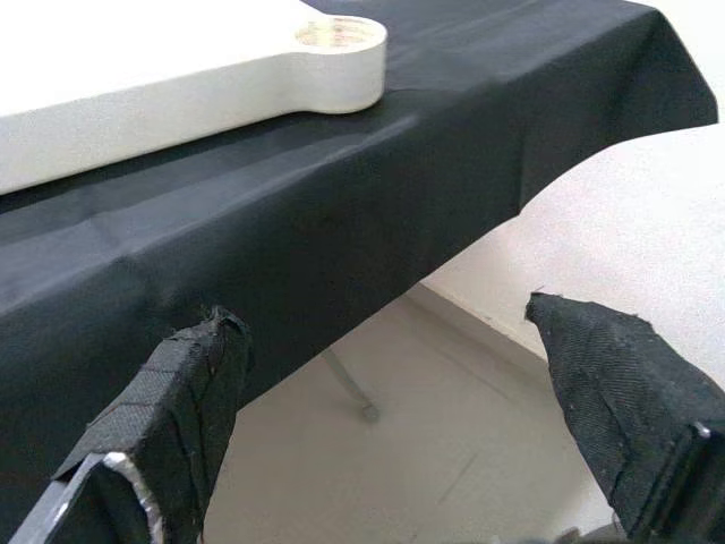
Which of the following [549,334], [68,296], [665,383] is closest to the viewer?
[665,383]

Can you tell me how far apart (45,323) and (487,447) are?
2.673 ft

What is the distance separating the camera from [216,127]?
237mm

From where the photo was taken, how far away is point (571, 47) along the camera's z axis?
0.329m

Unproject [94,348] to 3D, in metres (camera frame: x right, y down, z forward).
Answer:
(-0.098, 0.028, 0.167)

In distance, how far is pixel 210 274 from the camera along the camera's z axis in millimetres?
191

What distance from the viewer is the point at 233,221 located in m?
0.196

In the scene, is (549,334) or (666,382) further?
(549,334)

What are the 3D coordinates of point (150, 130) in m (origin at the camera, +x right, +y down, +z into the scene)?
(-0.102, -0.068, 0.220)

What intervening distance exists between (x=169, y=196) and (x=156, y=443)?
159mm

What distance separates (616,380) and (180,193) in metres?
0.186

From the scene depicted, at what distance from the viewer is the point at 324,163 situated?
223mm

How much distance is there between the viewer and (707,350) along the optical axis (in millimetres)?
635

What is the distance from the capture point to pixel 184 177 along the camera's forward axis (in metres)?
0.214

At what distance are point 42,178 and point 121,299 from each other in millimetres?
85

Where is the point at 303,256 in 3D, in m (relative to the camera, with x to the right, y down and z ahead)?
(-0.029, -0.008, 0.225)

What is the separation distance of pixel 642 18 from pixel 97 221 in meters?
0.419

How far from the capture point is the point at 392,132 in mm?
245

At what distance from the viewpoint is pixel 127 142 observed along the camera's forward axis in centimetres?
21.8

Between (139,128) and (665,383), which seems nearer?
(665,383)

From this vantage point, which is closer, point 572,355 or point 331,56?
point 572,355

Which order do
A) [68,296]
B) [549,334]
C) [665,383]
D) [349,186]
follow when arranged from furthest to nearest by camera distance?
1. [349,186]
2. [68,296]
3. [549,334]
4. [665,383]
